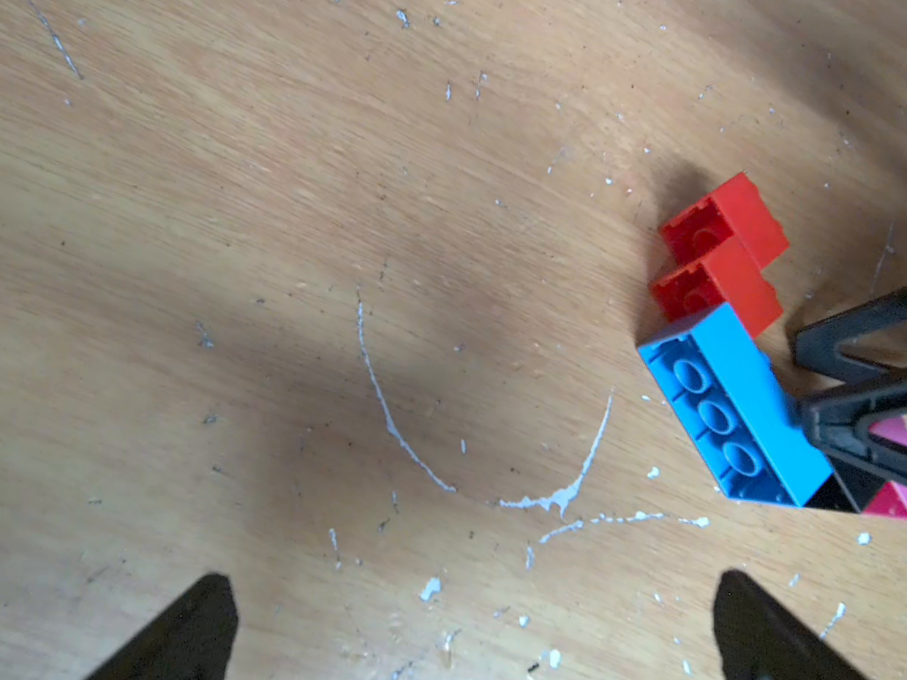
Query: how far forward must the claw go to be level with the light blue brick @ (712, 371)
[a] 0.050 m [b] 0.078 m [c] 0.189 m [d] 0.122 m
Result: [b] 0.078 m
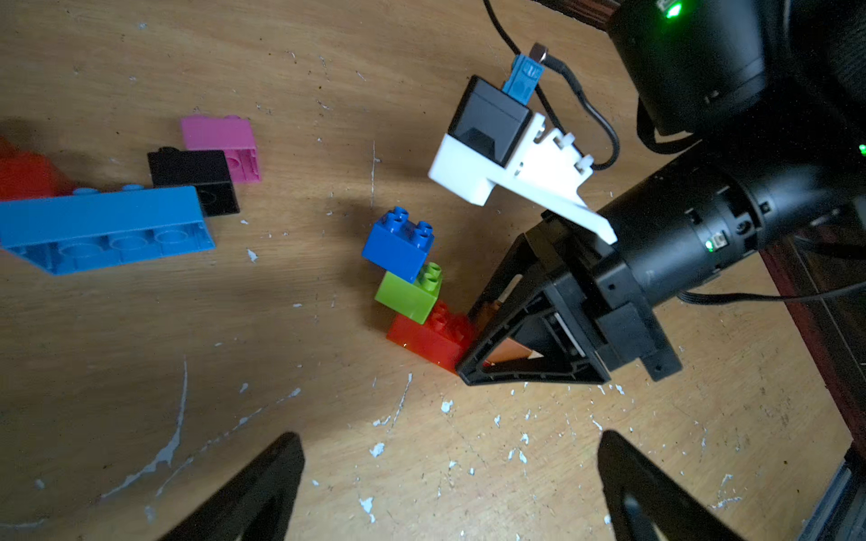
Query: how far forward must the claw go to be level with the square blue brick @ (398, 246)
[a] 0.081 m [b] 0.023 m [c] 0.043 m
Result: [a] 0.081 m
